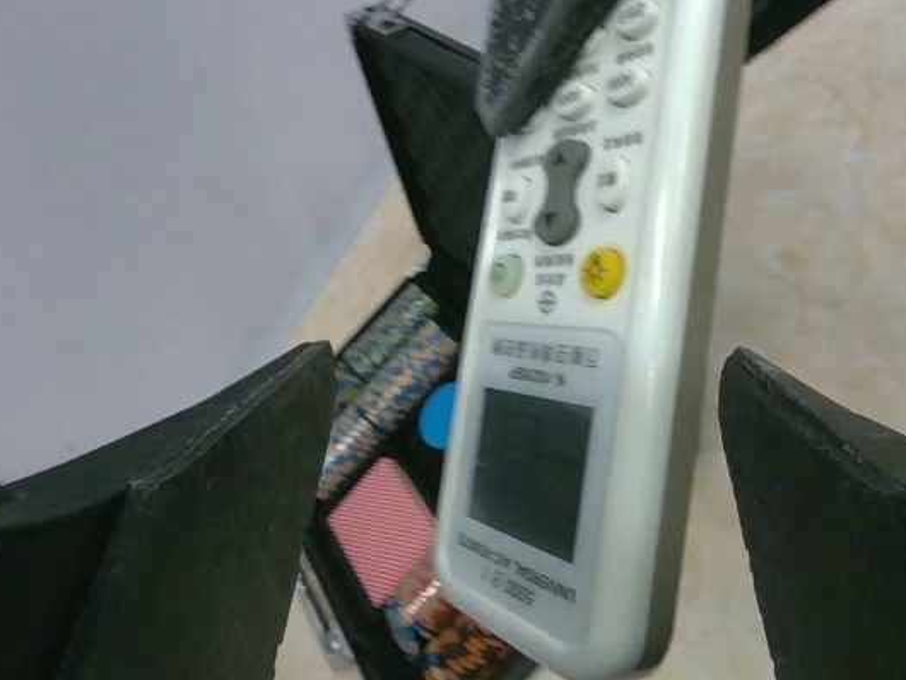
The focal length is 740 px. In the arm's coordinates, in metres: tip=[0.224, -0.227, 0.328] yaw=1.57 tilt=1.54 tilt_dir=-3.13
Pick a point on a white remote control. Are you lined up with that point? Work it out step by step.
White remote control: at (587, 376)
Where the gripper would land if lowered vertically: (519, 367)
Error right in the image ≈ 0.026 m
Error up in the image ≈ -0.022 m
Image right, in the arm's axes = (cos(yaw), sin(yaw)) = (cos(1.57), sin(1.57)) = (0.001, 1.000)
Image up, in the arm's axes = (-sin(yaw), cos(yaw)) = (-1.000, 0.001)
Move = error right × image right + error up × image up = 0.026 × (0.001, 1.000) + (-0.022) × (-1.000, 0.001) = (0.022, 0.026) m
New position = tip + move = (0.224, -0.227) + (0.022, 0.026) = (0.246, -0.201) m
Length of the move = √(0.022² + 0.026²) = 0.034 m
Lined up (within 0.02 m)? 0.034 ≥ 0.02, so no
